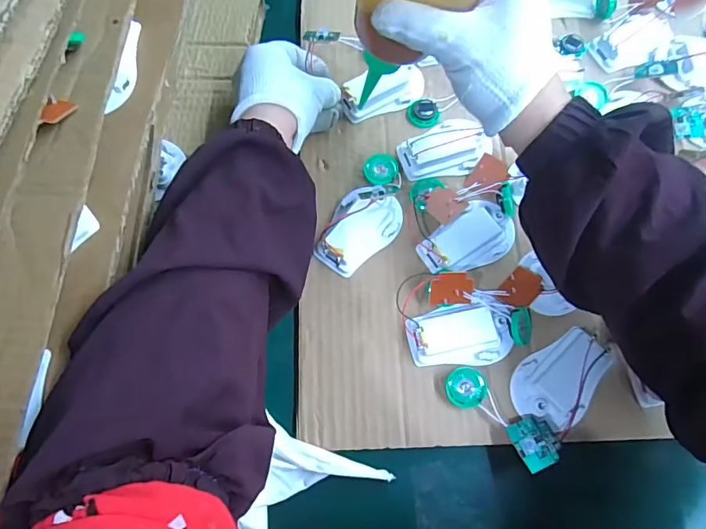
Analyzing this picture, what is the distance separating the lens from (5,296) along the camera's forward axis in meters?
0.230

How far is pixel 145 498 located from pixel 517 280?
0.283 metres

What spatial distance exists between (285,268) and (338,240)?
0.074 meters

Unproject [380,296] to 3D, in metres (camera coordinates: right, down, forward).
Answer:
(0.022, 0.026, 0.361)

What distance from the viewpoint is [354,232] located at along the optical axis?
0.360 m

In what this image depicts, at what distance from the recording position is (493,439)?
0.328 m

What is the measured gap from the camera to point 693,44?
1.408 ft

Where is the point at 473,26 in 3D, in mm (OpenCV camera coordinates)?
(66, -129, 249)

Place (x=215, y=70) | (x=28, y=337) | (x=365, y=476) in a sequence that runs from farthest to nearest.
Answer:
(x=215, y=70)
(x=365, y=476)
(x=28, y=337)

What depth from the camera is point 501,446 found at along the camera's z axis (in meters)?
0.328

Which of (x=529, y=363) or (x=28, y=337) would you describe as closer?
(x=28, y=337)

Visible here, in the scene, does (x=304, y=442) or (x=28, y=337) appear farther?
(x=304, y=442)

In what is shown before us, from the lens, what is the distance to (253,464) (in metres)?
0.235

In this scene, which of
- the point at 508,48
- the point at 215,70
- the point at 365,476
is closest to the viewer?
the point at 508,48

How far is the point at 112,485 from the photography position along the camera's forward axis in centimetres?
18.3

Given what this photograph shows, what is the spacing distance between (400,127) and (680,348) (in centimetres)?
26.8

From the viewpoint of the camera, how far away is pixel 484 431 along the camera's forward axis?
0.330 m

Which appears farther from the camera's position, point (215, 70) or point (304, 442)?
point (215, 70)

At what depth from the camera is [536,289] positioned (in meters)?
0.343

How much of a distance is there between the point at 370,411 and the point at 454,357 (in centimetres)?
7.4

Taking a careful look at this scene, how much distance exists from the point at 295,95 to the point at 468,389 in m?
0.243

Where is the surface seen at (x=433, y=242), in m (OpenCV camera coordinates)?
(0.062, -0.017, 0.357)

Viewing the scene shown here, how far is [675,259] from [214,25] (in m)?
0.398
